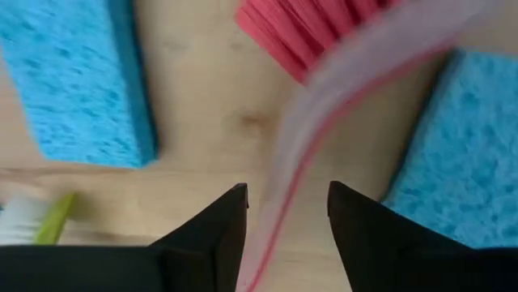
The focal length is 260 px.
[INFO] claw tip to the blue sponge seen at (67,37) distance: 0.11 m
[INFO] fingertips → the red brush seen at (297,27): 0.06 m
